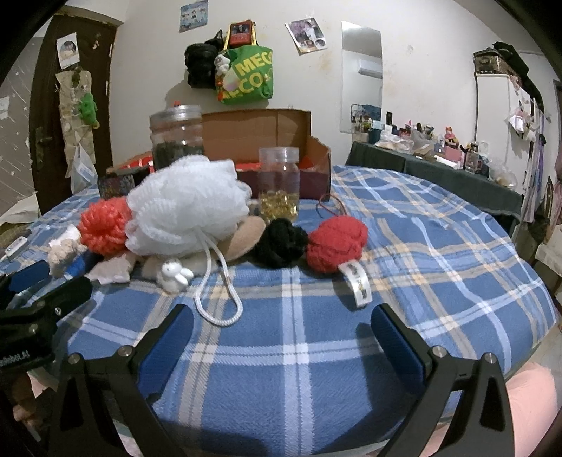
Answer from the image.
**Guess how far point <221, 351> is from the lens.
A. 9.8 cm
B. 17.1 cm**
A

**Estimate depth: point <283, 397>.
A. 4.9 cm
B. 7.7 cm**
B

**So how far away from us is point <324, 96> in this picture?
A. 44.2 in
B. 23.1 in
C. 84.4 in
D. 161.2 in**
A

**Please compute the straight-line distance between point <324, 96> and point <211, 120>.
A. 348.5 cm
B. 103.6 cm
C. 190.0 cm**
B

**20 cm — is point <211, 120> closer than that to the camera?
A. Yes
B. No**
B

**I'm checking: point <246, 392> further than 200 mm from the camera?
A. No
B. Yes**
A

